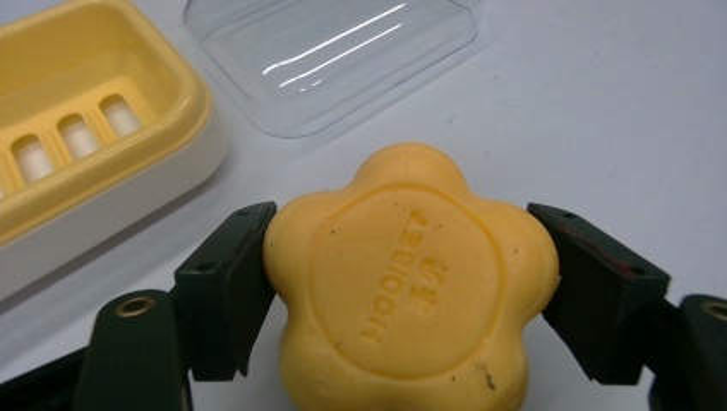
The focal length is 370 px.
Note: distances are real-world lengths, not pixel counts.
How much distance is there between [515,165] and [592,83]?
0.064m

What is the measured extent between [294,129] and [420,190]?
0.337ft

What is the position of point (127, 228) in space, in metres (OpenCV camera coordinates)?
(-0.086, 0.008, 0.135)

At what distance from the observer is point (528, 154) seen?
149 mm

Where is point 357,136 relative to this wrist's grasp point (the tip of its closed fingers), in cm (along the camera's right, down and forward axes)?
(-1.2, -3.7, 4.2)

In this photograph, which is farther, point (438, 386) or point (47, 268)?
point (47, 268)

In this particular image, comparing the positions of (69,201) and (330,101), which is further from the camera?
(330,101)

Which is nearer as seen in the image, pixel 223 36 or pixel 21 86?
pixel 21 86

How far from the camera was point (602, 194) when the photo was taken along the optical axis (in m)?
0.138

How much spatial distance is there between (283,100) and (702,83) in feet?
0.619

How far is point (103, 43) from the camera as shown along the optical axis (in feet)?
0.512

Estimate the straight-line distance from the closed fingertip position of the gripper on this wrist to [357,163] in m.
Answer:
0.044

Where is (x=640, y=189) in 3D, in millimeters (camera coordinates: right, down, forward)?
(104, -6, 139)

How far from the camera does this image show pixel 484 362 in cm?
6.2

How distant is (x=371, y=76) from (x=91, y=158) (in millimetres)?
116

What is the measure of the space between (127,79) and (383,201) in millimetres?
152

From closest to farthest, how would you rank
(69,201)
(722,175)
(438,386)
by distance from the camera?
(438,386) → (69,201) → (722,175)

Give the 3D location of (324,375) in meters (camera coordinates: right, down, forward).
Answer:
(-0.007, 0.029, 0.064)

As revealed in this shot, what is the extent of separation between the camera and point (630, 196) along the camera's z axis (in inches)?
5.43

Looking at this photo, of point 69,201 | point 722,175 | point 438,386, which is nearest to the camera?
point 438,386

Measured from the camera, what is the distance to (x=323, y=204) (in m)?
0.073

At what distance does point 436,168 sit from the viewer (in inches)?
2.88

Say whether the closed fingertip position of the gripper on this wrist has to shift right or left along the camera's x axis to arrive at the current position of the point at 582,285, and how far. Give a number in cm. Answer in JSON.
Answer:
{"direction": "right", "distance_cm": 3.4}

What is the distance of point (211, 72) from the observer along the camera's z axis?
0.177m

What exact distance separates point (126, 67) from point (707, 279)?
23.6 centimetres

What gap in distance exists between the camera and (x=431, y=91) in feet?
0.550

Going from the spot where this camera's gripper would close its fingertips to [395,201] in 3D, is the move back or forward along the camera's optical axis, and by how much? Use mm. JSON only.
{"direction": "back", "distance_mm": 45}
